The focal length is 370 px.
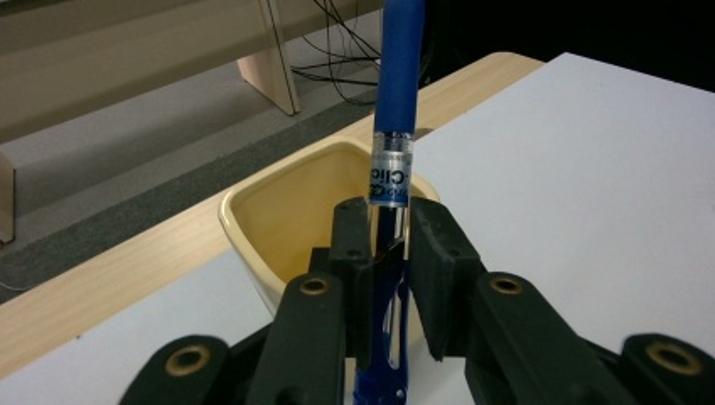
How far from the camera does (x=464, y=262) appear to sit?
0.073m

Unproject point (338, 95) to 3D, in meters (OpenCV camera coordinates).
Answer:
(-0.100, -0.556, 1.896)

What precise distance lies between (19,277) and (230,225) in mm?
1553

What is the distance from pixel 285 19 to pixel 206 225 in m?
1.405

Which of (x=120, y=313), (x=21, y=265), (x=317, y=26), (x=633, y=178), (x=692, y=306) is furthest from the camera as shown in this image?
(x=317, y=26)

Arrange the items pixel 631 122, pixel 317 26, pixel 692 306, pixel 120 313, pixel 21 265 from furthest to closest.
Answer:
pixel 317 26 → pixel 21 265 → pixel 631 122 → pixel 120 313 → pixel 692 306

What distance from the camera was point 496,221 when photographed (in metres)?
0.294

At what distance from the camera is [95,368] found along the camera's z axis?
24.2 centimetres

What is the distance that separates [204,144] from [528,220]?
65.73 inches

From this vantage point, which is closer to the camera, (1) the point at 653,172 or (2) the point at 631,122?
(1) the point at 653,172

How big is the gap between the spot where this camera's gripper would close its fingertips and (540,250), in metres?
0.203

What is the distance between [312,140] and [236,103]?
59.3 centimetres

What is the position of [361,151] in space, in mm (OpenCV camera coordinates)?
(2, -27, 194)

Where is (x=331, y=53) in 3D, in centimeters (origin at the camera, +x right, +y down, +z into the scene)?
(-15.4, -88.3, 215.7)

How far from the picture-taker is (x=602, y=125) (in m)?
0.366

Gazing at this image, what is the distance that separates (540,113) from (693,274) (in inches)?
8.10

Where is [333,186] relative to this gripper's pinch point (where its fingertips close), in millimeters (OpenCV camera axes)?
(-24, -17, 101)

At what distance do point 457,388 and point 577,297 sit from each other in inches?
4.08

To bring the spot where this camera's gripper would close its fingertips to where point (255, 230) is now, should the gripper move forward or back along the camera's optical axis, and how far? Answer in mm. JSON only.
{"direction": "forward", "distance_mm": 86}

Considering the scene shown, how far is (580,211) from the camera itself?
0.292m

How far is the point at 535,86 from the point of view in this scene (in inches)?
16.80

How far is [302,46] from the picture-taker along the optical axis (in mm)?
2243

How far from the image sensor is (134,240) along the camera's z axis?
0.353m

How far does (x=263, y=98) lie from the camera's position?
6.411ft

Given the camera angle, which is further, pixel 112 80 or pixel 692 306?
pixel 112 80

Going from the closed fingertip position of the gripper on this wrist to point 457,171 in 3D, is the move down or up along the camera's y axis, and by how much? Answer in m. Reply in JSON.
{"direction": "up", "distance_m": 0.037}

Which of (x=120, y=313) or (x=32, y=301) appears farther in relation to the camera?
(x=32, y=301)
